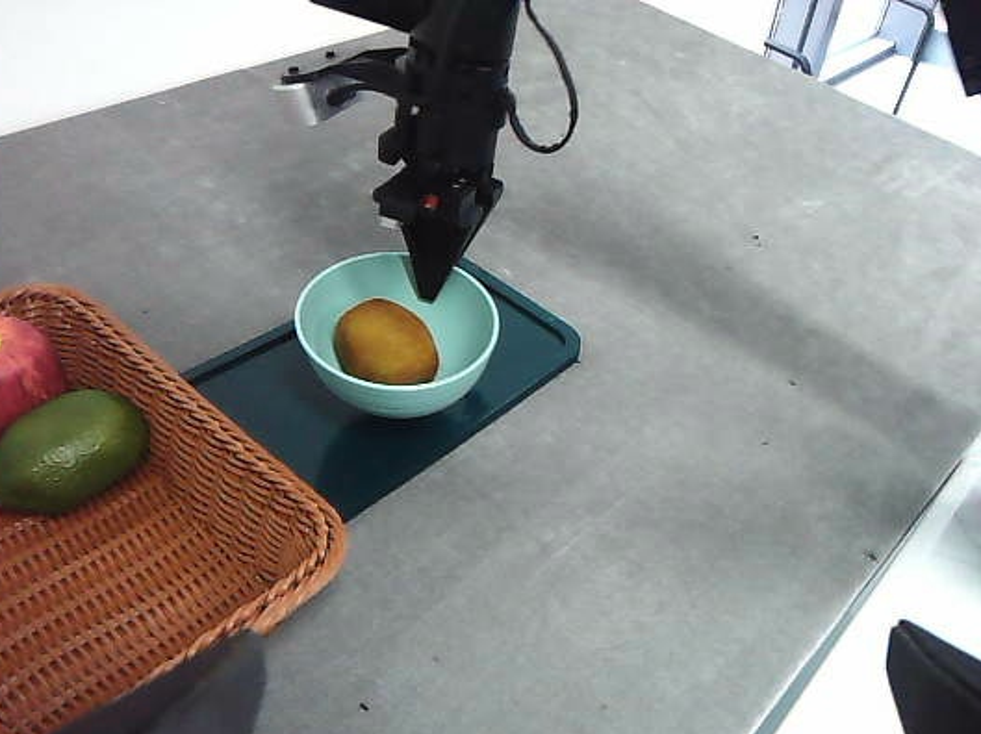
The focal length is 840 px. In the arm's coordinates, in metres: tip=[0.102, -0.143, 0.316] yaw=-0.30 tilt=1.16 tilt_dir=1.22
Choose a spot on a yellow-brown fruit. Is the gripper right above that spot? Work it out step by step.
Yellow-brown fruit: pixel (386, 340)
Spot straight below the gripper: below the image
Error right in the image ≈ -0.101 m
Error up in the image ≈ 0.367 m
Image right, in the arm's axes = (cos(yaw), sin(yaw)) = (cos(-0.30), sin(-0.30)) = (0.955, -0.296)
Image up, in the arm's axes = (-sin(yaw), cos(yaw)) = (0.296, 0.955)
Move = error right × image right + error up × image up = -0.101 × (0.955, -0.296) + 0.367 × (0.296, 0.955) = (0.012, 0.380) m
Goal = tip + move = (0.102, -0.143) + (0.012, 0.380) = (0.114, 0.237) m
Distance to move = √(0.012² + 0.380²) = 0.380 m
Lined up (within 0.02 m)? 0.380 ≥ 0.02, so no
